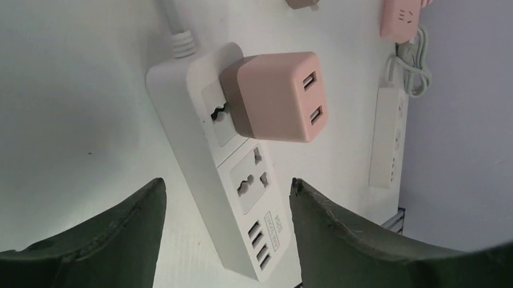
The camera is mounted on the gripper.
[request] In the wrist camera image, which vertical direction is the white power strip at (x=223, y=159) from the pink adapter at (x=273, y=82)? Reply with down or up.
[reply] Down.
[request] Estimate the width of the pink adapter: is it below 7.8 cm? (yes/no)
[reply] Yes.
